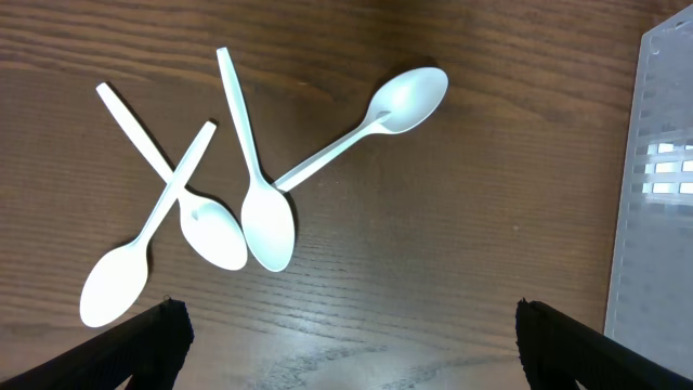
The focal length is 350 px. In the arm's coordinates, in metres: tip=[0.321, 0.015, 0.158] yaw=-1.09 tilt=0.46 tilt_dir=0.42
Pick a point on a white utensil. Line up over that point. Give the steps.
White utensil: at (114, 285)
Spot straight below the gripper: (342, 241)
Error right in the image ~ -0.167 m
Error up in the image ~ -0.032 m
Image right, in the arm's axes = (cos(yaw), sin(yaw)) = (cos(-1.09), sin(-1.09)) = (0.462, -0.887)
Image up, in the arm's axes = (-sin(yaw), cos(yaw)) = (0.887, 0.462)
Move = error right * image right + error up * image up = -0.167 * (0.462, -0.887) + (-0.032) * (0.887, 0.462) = (-0.106, 0.133) m
Target = tip + move = (0.321, 0.015) + (-0.106, 0.133) = (0.215, 0.148) m
Length of the move = sqrt((-0.106)**2 + 0.133**2) = 0.170 m
Already lined up (within 0.02 m)? 0.170 >= 0.02, so no
